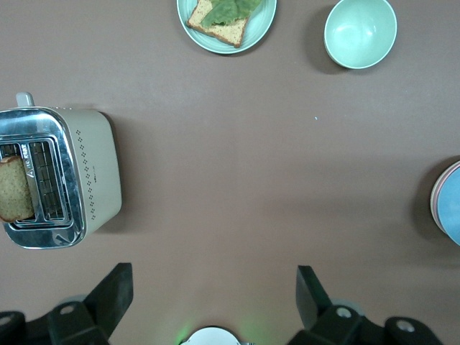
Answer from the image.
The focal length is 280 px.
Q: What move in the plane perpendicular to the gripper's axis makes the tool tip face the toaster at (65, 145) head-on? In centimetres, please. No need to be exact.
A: 27 cm to the left, then 9 cm up
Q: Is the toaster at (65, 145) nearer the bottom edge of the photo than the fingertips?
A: no
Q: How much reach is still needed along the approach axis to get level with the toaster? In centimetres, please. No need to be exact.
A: 31 cm
